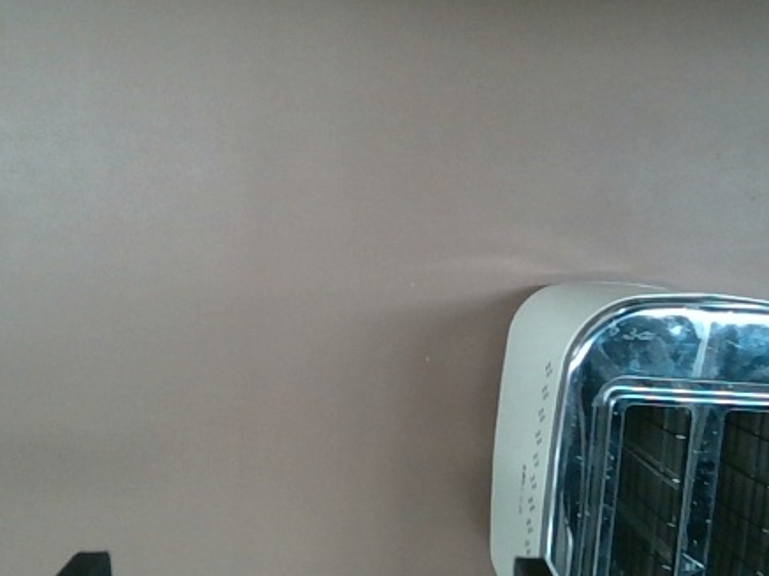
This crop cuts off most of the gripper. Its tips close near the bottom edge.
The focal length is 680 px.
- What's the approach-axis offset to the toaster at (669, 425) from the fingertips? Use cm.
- 20.9 cm
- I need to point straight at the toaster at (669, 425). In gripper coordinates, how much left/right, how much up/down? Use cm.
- Right 18.2 cm, down 2.1 cm
